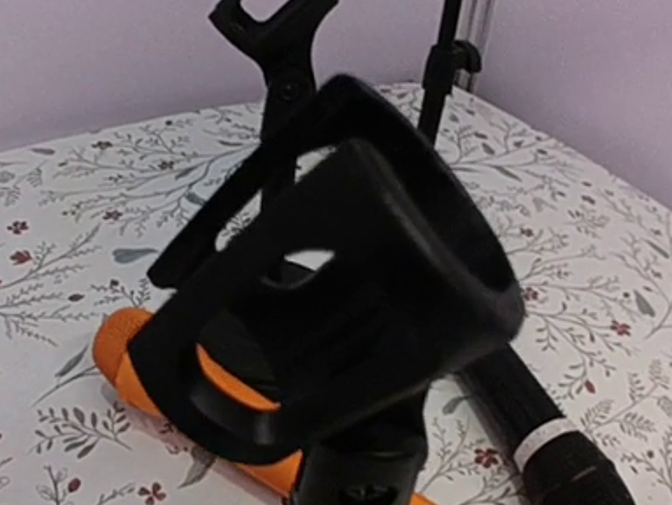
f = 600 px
Prompt: Which object has the greater depth, the spot at 483,442 or the spot at 202,400?
Response: The spot at 483,442.

Prompt: Could you figure out which of the spot at 648,107 and the spot at 281,214 is farther away?
Response: The spot at 648,107.

Prompt: What's the z-distance of the spot at 295,370 from the camera?
Response: 85 millimeters.

